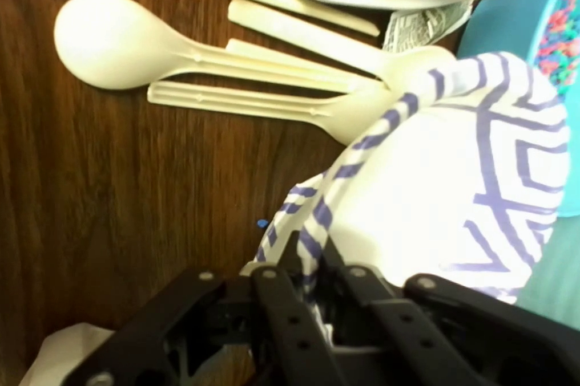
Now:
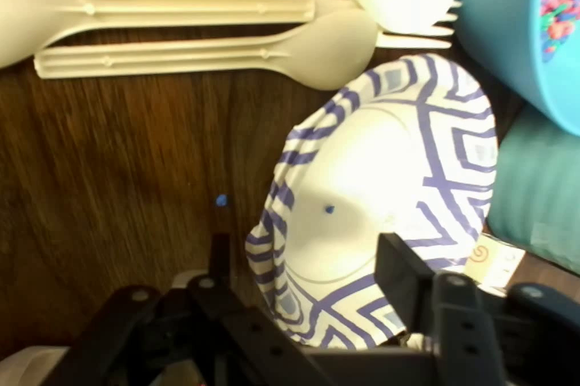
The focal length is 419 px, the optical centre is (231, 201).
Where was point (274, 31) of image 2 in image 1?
[322, 96]
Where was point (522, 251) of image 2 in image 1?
hidden
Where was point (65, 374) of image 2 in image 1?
on the gripper
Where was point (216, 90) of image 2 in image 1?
[271, 133]
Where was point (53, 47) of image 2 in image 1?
[164, 81]
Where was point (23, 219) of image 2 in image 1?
[104, 210]
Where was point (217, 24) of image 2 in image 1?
[283, 83]
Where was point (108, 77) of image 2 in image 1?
[196, 109]
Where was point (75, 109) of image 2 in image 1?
[165, 129]
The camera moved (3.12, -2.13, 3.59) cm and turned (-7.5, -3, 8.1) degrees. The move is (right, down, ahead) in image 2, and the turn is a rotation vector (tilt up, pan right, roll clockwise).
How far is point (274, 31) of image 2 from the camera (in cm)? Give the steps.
Match in image 1: (322, 96)
Lens distortion: small
Corrected for the turn = (322, 96) rotated by (7.5, 3, -8.1) degrees = (329, 19)
Disparity in x = 329 - 274 = 55 px
Pixels from centre = 329 - 231 = 98 px
Depth = (focal length * move right - pixels from centre * move ahead) / disparity = (419 * 3.12 - 98 * 3.59) / 55 = (1307.28 - 351.82) / 55 = 955.46 / 55 = 17.4 cm
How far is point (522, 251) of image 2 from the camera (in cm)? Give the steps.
Match in image 1: hidden, so can't triangulate
Estimated depth: about 29.1 cm
